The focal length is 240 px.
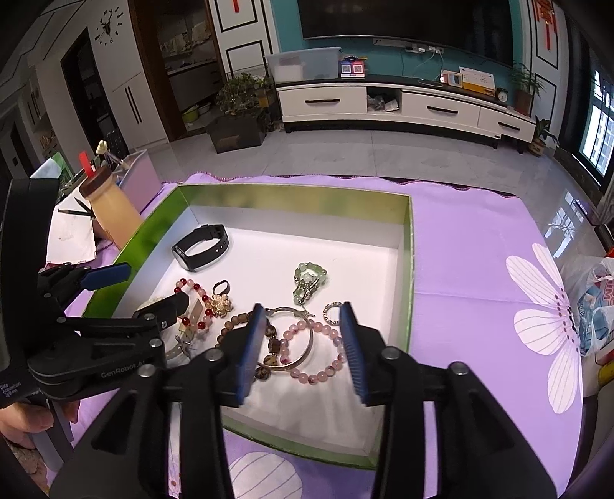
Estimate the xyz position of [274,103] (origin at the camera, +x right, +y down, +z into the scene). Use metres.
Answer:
(-0.229, -1.135, 1.578)

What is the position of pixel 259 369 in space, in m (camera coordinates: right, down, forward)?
(-0.036, 0.099, 0.177)

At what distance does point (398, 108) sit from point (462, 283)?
1.608 m

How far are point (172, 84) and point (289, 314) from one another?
3142mm

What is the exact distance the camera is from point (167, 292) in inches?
9.85

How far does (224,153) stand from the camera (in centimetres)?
157.2

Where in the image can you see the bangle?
[292,338]

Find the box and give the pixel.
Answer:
(409,276)

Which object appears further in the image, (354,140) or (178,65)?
(178,65)

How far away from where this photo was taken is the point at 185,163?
1618mm

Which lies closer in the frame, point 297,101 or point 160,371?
point 160,371

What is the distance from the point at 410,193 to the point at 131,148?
3346 millimetres

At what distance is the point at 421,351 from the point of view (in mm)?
173

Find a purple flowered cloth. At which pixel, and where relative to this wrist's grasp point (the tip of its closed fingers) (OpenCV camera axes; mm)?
(480,269), offset (199, -14, 83)

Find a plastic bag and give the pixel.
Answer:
[599,303]

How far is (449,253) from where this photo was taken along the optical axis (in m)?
0.235

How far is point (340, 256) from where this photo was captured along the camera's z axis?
0.822 feet

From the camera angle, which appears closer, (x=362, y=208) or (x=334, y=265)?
(x=362, y=208)

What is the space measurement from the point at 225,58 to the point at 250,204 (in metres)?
2.000

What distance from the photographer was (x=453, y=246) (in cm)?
23.9

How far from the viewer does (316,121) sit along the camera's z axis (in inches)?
60.33
